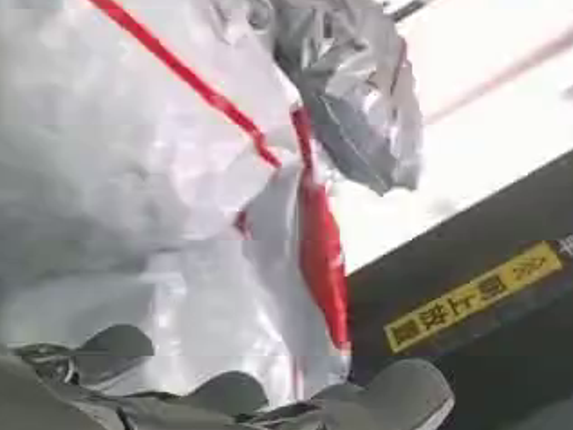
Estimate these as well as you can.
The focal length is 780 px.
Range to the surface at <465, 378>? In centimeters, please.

Roughly 35.7 cm.

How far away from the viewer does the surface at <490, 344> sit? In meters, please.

Roughly 0.363 m.

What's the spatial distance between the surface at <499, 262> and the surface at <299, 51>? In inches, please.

Roughly 8.2 in.

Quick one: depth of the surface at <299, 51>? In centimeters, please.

Roughly 52.2 cm.

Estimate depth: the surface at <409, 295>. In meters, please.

Roughly 0.411 m.

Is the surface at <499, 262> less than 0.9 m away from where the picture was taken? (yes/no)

Yes.

